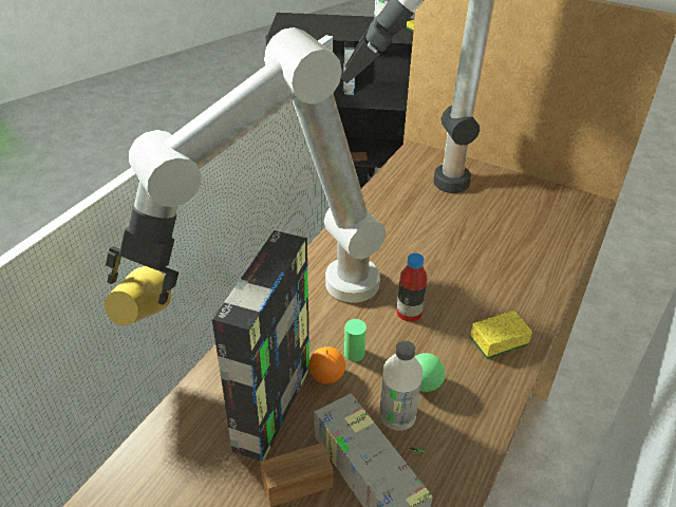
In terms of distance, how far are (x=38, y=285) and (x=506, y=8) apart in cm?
114.2

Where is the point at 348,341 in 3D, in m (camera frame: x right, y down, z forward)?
(0.018, 0.160, 1.207)

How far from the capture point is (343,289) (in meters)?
1.332

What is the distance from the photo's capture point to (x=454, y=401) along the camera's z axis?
45.99 inches

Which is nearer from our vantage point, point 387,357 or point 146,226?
point 146,226

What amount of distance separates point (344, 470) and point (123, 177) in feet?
2.235

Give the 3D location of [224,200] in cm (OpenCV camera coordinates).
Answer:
(-27.1, -12.7, 159.3)

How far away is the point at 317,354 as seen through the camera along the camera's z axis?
1173mm

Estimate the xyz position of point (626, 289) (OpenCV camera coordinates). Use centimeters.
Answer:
(111.2, 14.0, 256.5)

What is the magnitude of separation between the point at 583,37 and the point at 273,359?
3.307 ft

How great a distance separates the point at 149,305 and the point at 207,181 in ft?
1.582

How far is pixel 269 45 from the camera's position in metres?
1.018

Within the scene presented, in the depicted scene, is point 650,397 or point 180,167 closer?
point 180,167

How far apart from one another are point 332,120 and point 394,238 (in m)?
0.495

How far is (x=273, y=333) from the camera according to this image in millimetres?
968

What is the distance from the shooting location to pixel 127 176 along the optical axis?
127.4 centimetres

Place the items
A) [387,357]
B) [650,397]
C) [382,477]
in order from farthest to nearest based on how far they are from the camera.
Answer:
1. [650,397]
2. [387,357]
3. [382,477]

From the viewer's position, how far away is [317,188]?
2.029m

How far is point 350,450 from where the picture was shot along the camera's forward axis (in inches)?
39.76

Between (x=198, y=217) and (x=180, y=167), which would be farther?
(x=198, y=217)

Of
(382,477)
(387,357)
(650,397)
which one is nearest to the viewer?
(382,477)

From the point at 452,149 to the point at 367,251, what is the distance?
0.451 meters

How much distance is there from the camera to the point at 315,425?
1084 mm
